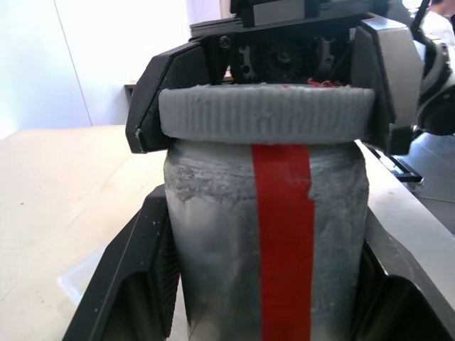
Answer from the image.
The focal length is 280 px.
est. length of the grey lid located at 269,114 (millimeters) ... 45
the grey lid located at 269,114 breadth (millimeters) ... 11
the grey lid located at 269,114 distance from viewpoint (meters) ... 0.06
